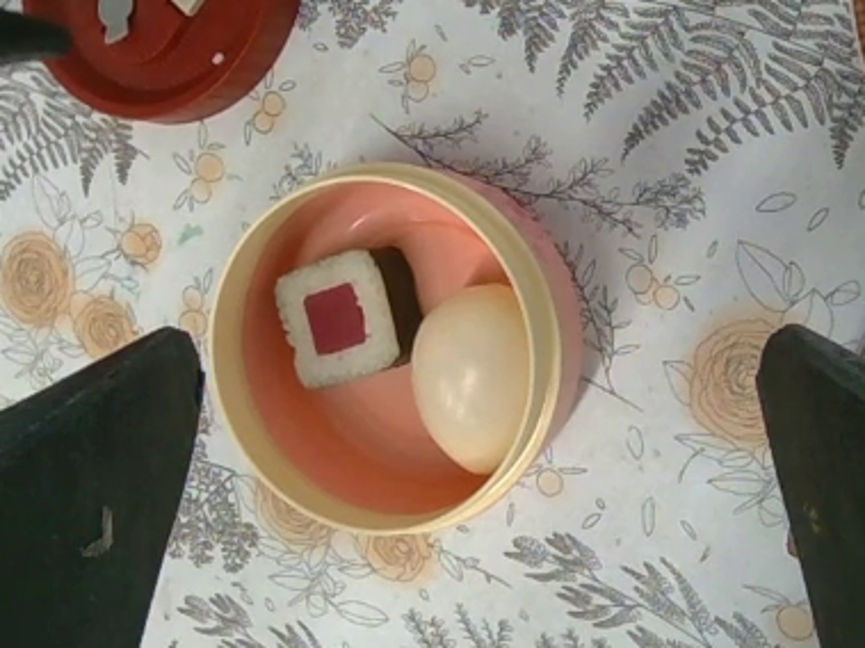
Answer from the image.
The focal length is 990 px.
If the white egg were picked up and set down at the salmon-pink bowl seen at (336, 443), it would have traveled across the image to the left.
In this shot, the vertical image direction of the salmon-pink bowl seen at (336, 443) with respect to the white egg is down.
